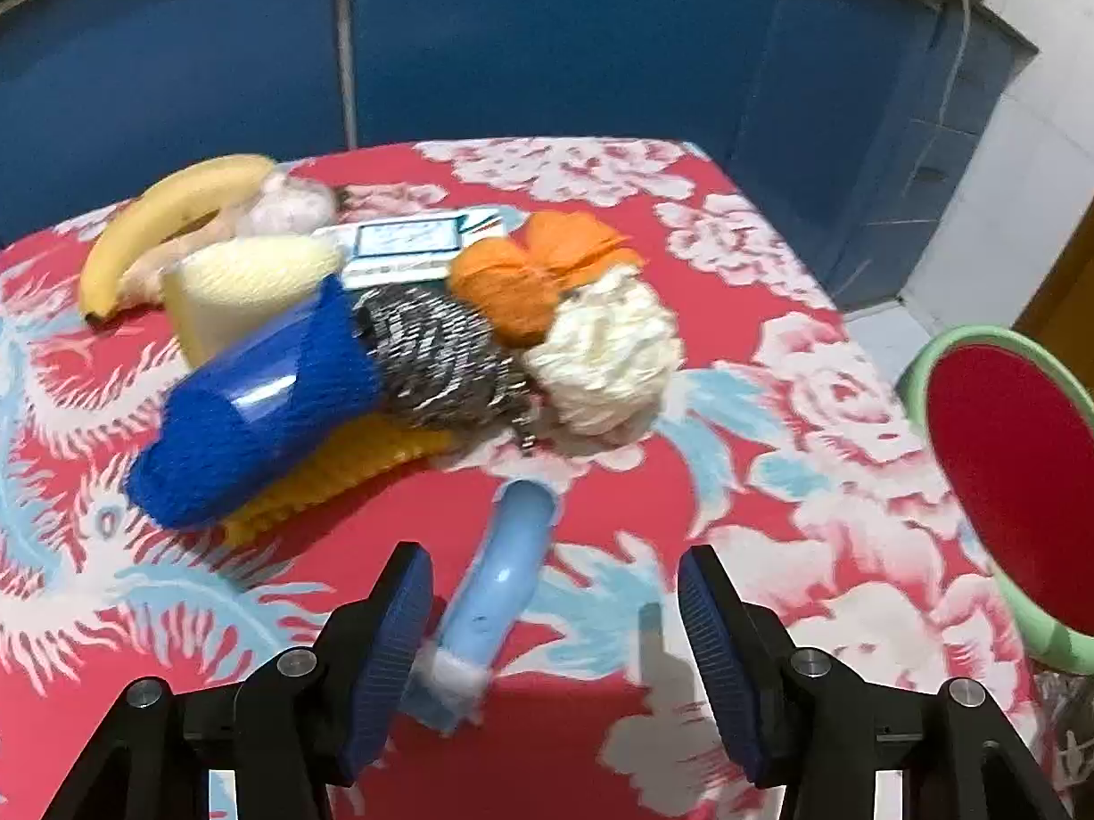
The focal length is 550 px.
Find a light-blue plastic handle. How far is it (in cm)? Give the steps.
Pixel: (506, 579)
Endpoints: (456, 591), (517, 620)
Size in the image = √((517 - 456)² + (620 - 591)²) = 68 px
Real size ≈ 1.9 cm
Distance from the camera = focal length × real size / size in the image = 550 × 1.9 / 68 = 15.4 cm
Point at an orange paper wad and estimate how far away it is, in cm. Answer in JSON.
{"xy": [529, 276], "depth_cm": 19.4}
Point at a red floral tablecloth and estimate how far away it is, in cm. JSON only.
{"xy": [752, 374], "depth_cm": 22.8}
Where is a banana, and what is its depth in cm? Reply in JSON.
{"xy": [163, 223], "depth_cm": 23.2}
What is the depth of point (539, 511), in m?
0.16
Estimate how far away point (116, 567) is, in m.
0.14
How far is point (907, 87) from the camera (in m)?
0.65
